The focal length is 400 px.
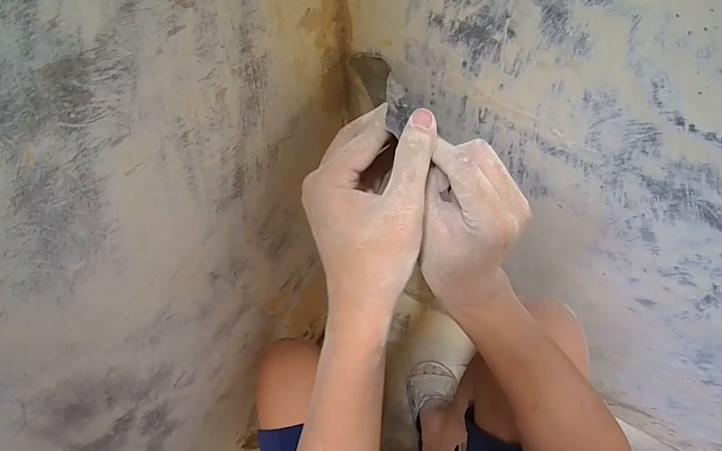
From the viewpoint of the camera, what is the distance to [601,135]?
21.6cm

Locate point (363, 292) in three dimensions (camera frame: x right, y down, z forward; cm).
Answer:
(0.1, 3.9, 23.3)

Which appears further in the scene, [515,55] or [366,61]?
[366,61]

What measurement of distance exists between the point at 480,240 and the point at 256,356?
373 mm

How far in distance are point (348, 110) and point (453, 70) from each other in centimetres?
12.8

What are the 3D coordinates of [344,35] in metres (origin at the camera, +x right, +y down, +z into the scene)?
(-0.012, -0.141, 0.272)

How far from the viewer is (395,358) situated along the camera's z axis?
2.925 feet

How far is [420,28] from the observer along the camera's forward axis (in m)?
0.23

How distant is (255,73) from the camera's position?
219mm

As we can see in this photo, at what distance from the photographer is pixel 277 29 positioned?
211mm

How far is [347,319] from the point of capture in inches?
9.43

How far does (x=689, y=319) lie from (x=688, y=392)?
0.27m

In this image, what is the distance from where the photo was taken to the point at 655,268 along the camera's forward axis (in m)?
0.28

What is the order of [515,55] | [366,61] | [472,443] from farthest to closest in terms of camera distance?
[472,443], [366,61], [515,55]

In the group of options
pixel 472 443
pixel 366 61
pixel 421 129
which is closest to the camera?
pixel 421 129

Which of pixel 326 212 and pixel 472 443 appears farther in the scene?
pixel 472 443

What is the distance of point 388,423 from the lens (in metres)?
0.84

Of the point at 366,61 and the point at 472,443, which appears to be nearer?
the point at 366,61

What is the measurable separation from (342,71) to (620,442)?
398 mm

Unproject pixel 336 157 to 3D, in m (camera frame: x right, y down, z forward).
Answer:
(-0.015, -0.043, 0.247)

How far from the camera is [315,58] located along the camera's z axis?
265mm

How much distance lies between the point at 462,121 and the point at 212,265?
0.22 metres

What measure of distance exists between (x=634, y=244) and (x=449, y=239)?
17.3cm
